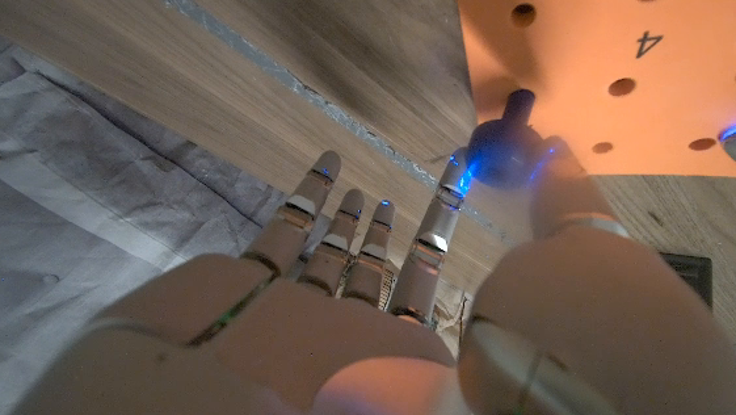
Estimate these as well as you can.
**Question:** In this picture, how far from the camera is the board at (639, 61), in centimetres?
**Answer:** 12cm.

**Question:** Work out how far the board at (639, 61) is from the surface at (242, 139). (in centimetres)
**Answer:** 34cm.

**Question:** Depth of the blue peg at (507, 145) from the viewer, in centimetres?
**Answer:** 12cm.

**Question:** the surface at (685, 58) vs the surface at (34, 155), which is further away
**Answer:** The surface at (34, 155).

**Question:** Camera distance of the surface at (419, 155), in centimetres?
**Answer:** 25cm.

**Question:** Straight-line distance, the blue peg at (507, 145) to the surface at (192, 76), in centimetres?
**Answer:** 27cm.

